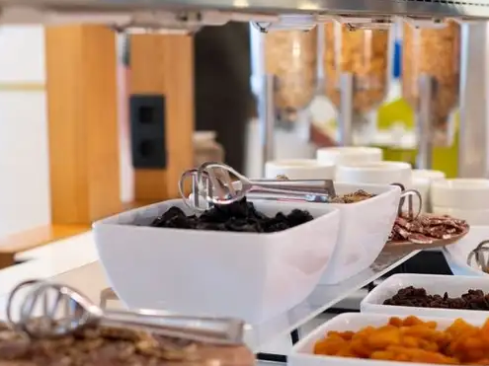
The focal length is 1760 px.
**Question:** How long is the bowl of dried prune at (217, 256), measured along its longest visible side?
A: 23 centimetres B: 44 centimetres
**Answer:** A

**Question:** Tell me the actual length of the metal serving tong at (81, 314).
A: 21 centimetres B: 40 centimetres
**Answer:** A

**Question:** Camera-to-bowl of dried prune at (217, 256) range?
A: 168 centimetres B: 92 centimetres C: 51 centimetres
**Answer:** A

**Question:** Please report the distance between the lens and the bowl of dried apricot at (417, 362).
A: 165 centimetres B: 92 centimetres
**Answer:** A

